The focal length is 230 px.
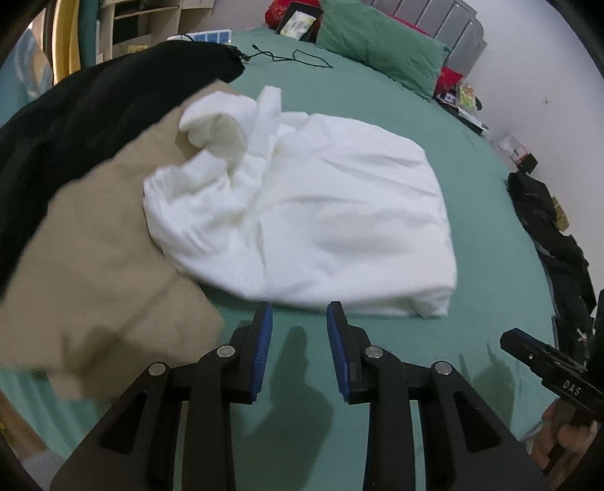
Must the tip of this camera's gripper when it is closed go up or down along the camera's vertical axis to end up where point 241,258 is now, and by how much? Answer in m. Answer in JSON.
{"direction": "up", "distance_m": 0.029}

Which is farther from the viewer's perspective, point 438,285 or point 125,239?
point 438,285

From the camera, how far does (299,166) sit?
16.7 centimetres

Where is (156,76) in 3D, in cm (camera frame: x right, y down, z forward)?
(-11.3, -13.6, 12.0)

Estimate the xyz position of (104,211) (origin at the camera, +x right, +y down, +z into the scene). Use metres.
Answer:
(-0.096, -0.018, 0.084)

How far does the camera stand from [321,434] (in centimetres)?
10.8

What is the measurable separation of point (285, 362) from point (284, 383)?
13 millimetres

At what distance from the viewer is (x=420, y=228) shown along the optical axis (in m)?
0.171

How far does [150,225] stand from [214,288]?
56mm

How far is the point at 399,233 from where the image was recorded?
16.4cm

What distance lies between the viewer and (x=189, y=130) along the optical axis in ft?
0.437

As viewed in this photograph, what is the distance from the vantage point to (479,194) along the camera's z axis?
15.13 inches

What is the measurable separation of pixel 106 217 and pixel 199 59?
17.5 centimetres

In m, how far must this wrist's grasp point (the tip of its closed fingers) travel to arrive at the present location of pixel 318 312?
0.027

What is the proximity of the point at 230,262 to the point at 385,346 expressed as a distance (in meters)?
0.123

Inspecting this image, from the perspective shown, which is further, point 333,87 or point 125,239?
point 333,87

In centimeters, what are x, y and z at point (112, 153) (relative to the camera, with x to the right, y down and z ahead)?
(-10.5, -5.4, 9.2)

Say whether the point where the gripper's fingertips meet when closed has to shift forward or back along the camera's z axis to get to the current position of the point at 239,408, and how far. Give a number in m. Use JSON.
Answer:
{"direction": "back", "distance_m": 0.027}

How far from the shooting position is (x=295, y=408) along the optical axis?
0.372 feet

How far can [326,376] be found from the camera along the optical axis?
13.1 centimetres

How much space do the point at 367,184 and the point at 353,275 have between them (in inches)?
2.85

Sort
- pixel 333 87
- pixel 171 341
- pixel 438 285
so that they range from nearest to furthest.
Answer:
pixel 171 341, pixel 438 285, pixel 333 87

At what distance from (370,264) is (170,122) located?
172 mm

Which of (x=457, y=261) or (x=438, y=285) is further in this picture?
(x=457, y=261)

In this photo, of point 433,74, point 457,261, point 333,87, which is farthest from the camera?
point 433,74

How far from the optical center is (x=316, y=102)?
0.331m

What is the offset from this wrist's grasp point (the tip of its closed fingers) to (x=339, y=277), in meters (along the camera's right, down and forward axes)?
(0.027, -0.016, 0.020)
